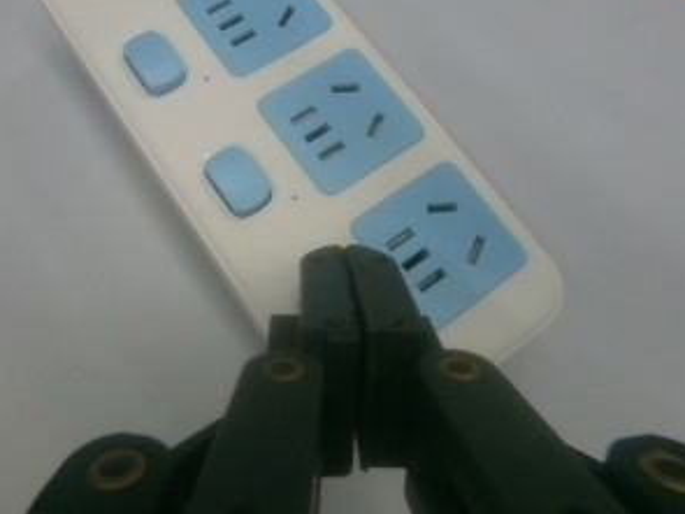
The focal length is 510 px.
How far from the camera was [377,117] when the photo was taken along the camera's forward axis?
0.451 feet

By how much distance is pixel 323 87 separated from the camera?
13.8 centimetres

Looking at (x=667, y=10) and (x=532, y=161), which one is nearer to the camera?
(x=532, y=161)

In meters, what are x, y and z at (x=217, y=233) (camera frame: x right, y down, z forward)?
(-0.031, -0.006, 0.124)

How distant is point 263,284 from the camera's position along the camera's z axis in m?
0.12

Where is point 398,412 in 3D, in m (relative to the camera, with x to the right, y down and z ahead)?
(0.008, 0.024, 0.079)

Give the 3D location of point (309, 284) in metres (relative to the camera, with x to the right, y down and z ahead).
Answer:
(-0.006, 0.005, 0.089)

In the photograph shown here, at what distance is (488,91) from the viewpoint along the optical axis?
18.0 cm

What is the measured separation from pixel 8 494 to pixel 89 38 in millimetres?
126

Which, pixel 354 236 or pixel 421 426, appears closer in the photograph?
pixel 421 426

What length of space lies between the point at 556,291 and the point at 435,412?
3.05 inches

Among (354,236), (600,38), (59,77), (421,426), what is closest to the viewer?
(421,426)

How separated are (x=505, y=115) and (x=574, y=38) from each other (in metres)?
0.04

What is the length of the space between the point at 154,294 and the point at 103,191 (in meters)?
0.04

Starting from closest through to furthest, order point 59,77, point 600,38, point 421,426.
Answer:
point 421,426 < point 59,77 < point 600,38

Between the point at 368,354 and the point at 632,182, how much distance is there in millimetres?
143

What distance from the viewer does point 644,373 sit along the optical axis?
0.16 m

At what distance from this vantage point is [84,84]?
0.16 m

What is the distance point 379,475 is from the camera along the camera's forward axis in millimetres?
142

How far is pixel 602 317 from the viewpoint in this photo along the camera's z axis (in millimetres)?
164

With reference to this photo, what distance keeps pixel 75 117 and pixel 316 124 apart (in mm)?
84

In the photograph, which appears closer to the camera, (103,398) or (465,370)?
(465,370)

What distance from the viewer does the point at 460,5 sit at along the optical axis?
7.42 inches
